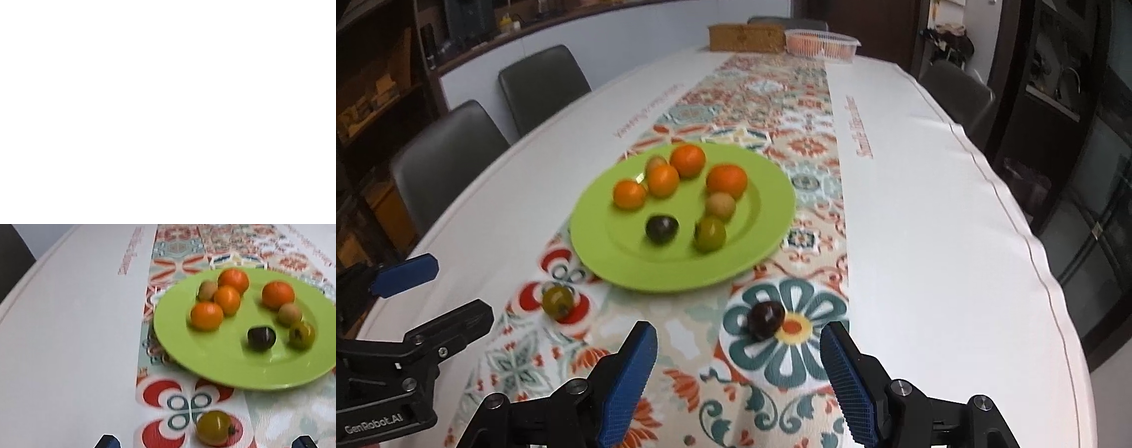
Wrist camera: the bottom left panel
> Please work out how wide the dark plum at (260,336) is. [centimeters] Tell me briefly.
A gripper closing on the dark plum at (260,336) needs an opening of about 2.9 cm.
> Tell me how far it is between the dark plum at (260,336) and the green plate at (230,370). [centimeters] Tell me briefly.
From the dark plum at (260,336) to the green plate at (230,370) it is 4.9 cm.
